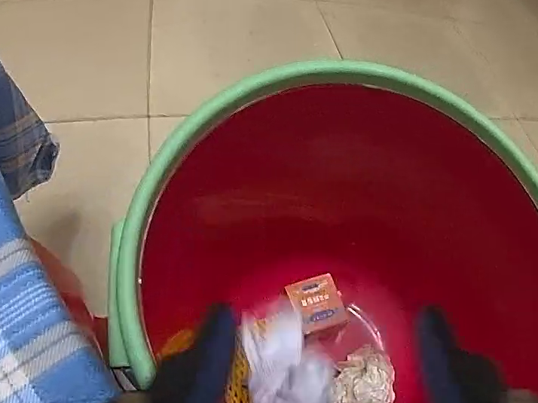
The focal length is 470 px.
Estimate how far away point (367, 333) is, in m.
0.430
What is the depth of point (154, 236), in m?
0.218
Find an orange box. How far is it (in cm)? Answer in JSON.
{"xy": [315, 297], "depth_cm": 40.7}
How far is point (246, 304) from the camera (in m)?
0.408
